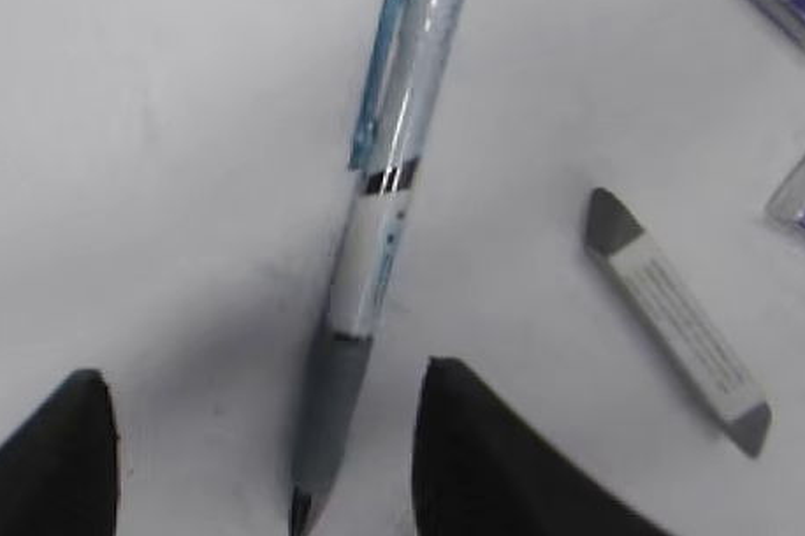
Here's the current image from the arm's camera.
[request] If the goal is to get the grey eraser nearer the photo's vertical midline, should I tap its right or left side?
[reply] Right
[request] With col = 1 - int(2 * x / width), which index would the grey eraser get, column 0 or column 1?
[reply] Column 0
